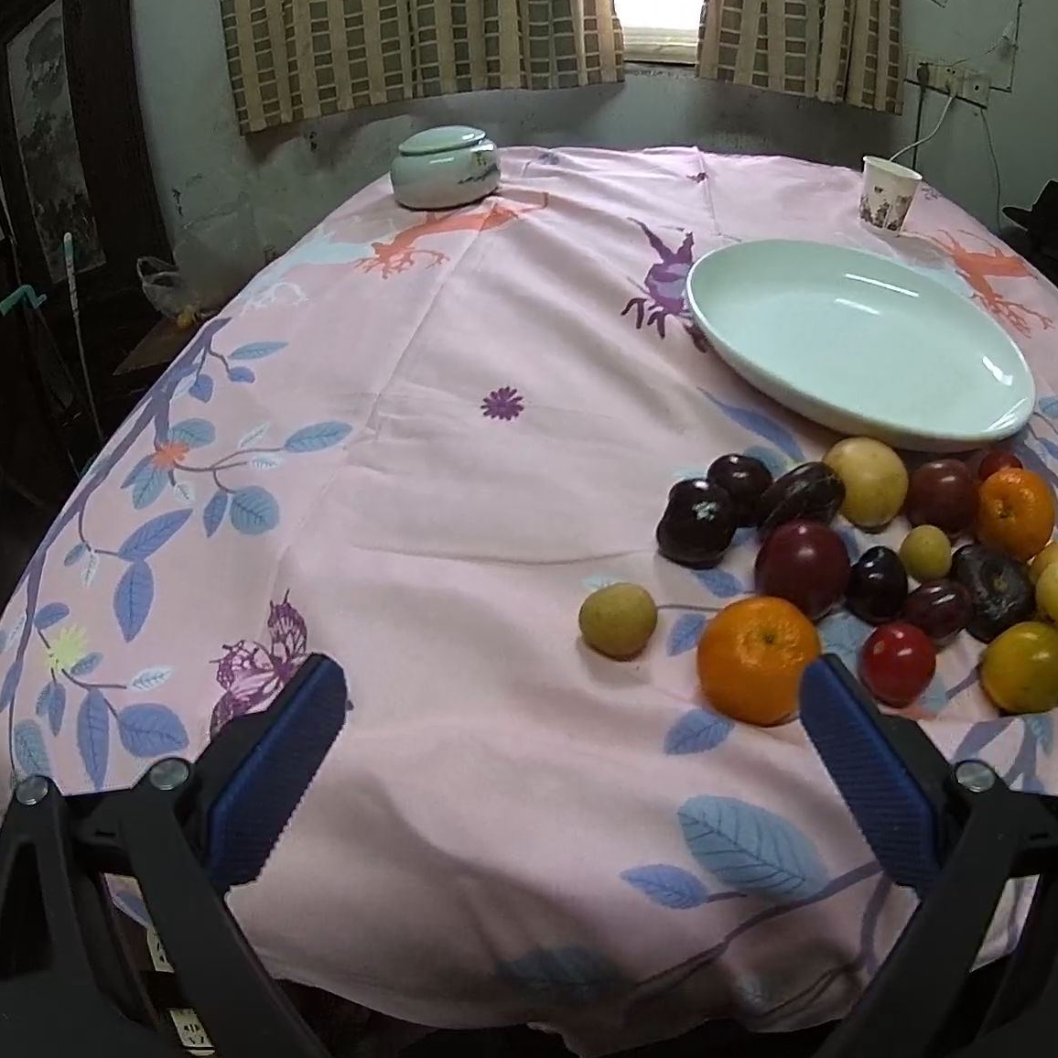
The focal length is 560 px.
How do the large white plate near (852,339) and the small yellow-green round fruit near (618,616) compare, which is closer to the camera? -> The small yellow-green round fruit.
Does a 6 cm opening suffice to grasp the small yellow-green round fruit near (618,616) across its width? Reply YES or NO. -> YES.
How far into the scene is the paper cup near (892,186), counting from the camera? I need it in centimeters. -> Approx. 47 cm.
